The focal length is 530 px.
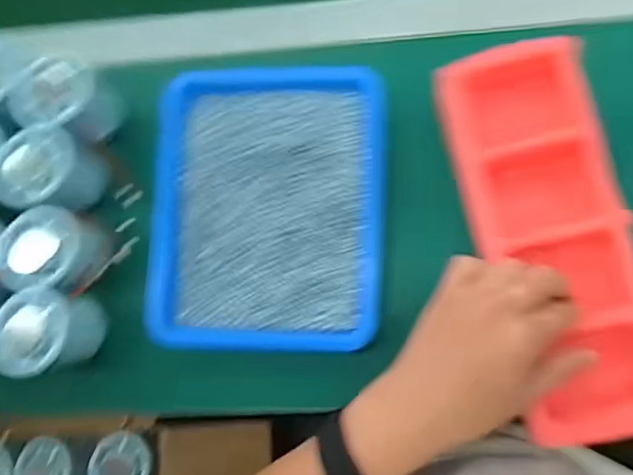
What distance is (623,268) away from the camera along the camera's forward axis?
1.103ft

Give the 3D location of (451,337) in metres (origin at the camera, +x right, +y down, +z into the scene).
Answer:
(0.083, 0.061, 0.318)

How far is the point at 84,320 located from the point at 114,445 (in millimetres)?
166

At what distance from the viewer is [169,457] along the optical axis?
52.0 centimetres

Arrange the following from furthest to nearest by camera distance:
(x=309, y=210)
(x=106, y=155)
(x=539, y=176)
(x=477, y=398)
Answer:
(x=106, y=155) > (x=309, y=210) > (x=539, y=176) > (x=477, y=398)

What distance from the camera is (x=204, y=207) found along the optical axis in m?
0.434

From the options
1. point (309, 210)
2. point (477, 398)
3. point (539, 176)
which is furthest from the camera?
point (309, 210)

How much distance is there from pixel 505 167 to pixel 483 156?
1.7 centimetres

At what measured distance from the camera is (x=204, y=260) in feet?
1.420

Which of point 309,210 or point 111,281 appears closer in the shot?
point 309,210

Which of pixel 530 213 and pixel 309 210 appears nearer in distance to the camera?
pixel 530 213

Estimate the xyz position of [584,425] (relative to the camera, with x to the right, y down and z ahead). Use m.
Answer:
(0.177, 0.124, 0.334)

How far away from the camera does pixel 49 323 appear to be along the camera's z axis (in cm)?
39.5

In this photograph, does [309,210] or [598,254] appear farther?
[309,210]

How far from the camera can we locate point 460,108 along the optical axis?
1.248 feet

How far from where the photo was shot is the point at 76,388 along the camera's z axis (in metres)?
0.540

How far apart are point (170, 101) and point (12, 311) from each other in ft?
0.645

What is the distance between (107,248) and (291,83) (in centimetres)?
20.0

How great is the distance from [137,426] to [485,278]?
1.257ft

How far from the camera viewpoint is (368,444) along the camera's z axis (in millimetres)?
318

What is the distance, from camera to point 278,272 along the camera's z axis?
16.43 inches

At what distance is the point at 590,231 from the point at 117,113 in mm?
392

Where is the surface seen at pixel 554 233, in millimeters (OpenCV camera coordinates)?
(165, -3, 355)
